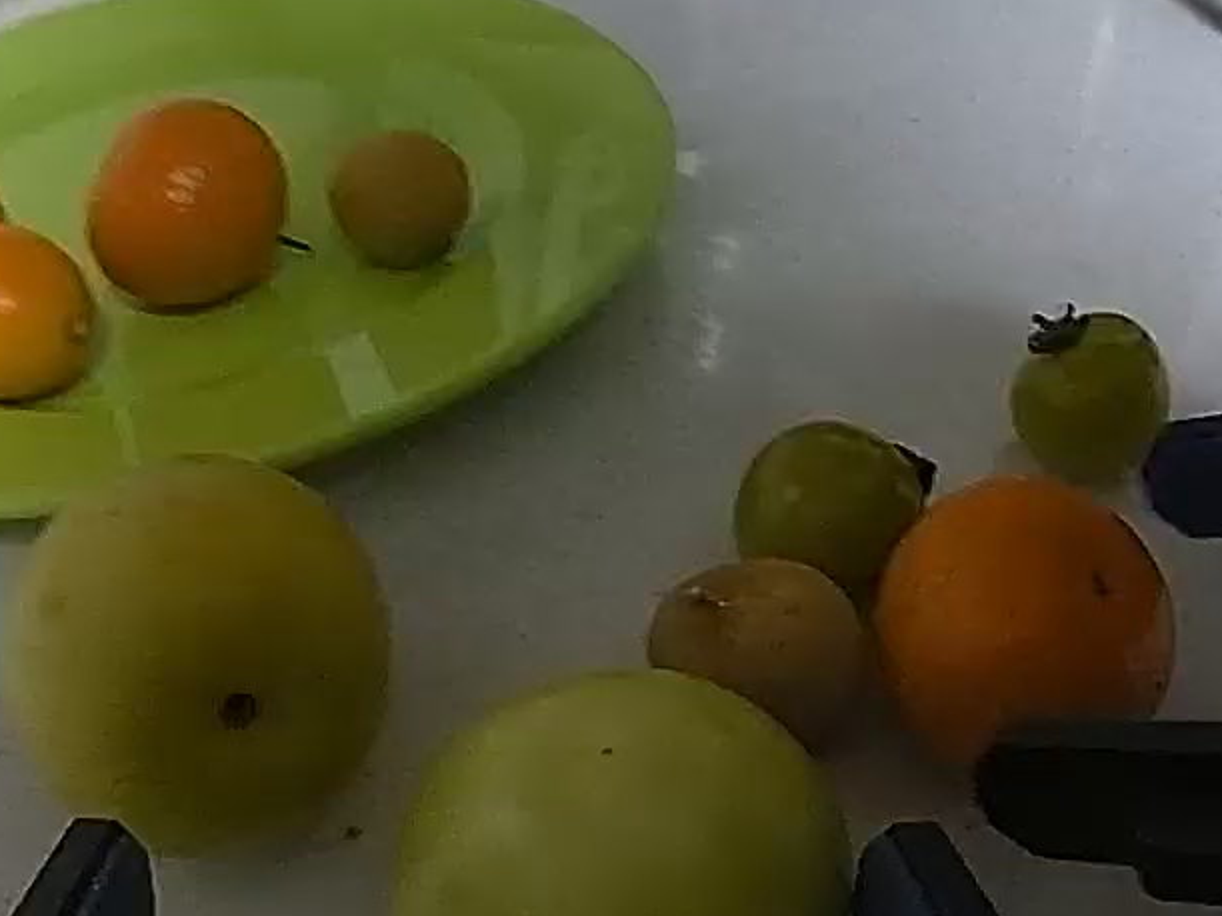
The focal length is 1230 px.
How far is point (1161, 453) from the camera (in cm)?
16.6
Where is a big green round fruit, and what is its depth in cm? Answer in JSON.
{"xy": [621, 873], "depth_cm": 11.0}
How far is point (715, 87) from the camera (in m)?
0.31
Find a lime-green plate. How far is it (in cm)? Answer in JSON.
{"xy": [343, 349], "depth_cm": 21.7}
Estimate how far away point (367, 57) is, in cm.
30.9
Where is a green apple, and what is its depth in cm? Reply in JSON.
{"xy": [199, 647], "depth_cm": 13.3}
